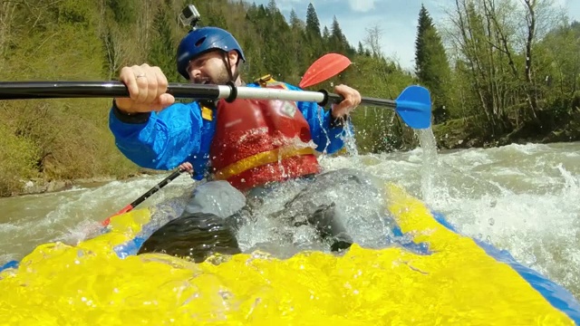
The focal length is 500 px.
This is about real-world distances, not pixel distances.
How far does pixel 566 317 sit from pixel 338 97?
1.55m

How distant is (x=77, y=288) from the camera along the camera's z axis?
2.91 feet

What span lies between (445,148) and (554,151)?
983cm

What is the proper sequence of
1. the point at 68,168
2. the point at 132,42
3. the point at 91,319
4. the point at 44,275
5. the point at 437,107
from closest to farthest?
the point at 91,319, the point at 44,275, the point at 68,168, the point at 132,42, the point at 437,107

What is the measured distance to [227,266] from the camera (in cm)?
114

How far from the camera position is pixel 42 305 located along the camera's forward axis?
33.3 inches

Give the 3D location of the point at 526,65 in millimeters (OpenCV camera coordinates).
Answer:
(7776, -3197, 16453)

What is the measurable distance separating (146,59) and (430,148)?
74.4 feet

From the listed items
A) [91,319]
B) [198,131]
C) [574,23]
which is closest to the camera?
[91,319]

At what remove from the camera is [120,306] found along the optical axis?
84 cm

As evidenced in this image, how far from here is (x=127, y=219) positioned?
204cm

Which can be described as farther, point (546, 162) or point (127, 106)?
point (546, 162)

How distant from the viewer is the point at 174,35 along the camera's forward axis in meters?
31.4

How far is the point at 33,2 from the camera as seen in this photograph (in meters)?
11.4

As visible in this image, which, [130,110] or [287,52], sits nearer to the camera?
[130,110]

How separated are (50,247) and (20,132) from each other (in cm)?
1145

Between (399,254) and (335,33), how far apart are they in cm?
6012

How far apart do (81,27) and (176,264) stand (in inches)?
735

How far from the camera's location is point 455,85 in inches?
867

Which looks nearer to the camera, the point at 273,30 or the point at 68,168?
the point at 68,168

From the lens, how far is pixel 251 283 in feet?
3.25

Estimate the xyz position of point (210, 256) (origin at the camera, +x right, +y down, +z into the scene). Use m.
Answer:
(-0.20, 0.24, 1.29)

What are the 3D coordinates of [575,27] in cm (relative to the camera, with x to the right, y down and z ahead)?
(972, -461, 1705)
